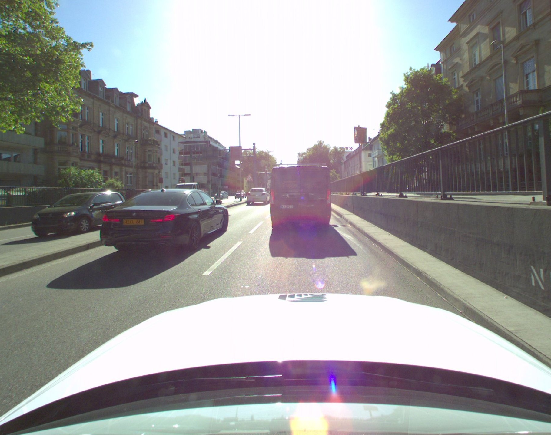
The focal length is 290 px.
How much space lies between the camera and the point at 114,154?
4588 cm

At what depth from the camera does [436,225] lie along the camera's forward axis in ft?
16.7

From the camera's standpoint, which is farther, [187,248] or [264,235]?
[264,235]

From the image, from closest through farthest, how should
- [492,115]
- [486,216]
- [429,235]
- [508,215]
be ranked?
[508,215], [486,216], [429,235], [492,115]

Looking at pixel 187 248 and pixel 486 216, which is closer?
pixel 486 216

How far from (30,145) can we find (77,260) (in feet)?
103

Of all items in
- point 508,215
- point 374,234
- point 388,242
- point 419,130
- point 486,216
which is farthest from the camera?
point 419,130

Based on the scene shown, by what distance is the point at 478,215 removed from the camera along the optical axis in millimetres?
3802

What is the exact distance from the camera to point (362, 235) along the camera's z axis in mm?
8552

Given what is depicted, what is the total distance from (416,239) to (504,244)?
2.79 metres

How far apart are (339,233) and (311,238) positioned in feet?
4.19

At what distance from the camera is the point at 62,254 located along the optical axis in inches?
270

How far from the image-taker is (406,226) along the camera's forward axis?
662cm

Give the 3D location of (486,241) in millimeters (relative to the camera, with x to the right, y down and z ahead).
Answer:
(2797, 314, 3731)

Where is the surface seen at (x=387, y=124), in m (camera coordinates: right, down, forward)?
(11.24, -9.16, 27.58)

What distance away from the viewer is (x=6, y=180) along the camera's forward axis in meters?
29.3

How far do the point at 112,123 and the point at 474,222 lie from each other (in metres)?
50.3

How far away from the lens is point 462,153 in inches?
182

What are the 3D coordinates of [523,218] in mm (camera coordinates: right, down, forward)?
(2694, 16, 2995)

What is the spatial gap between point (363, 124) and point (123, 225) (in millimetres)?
9778

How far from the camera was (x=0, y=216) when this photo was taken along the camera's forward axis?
15141 mm

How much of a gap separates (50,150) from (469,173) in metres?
39.8

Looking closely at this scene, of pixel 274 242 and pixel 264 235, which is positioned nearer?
pixel 274 242
